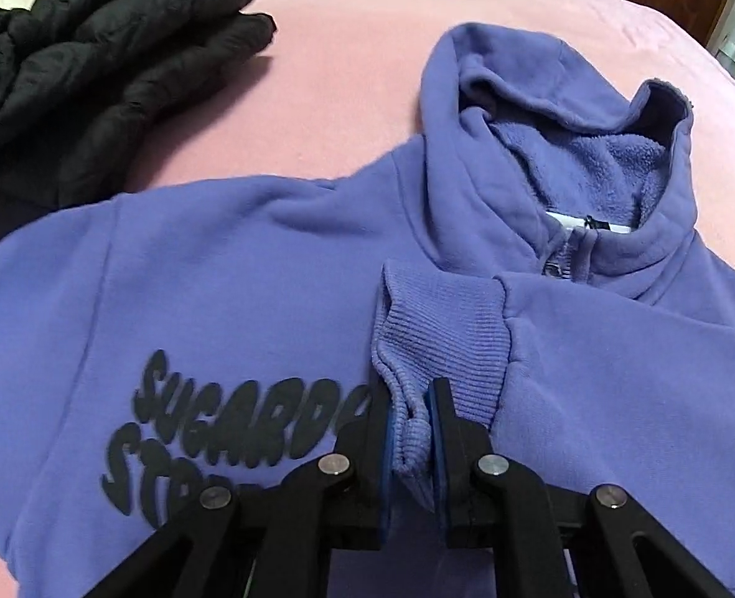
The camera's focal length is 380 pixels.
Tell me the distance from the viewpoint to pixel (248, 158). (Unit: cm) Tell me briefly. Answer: Roughly 22.6 cm.
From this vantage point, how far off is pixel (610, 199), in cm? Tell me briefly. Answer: Roughly 19.5 cm from the viewpoint.
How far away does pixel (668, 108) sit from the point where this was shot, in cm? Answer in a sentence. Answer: The depth is 17.8 cm.
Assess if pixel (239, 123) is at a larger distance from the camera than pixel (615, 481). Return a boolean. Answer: True
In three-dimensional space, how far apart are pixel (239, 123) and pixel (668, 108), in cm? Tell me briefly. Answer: Close to 30.9 cm.
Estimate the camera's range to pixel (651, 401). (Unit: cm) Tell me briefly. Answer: 11.9 cm, roughly.
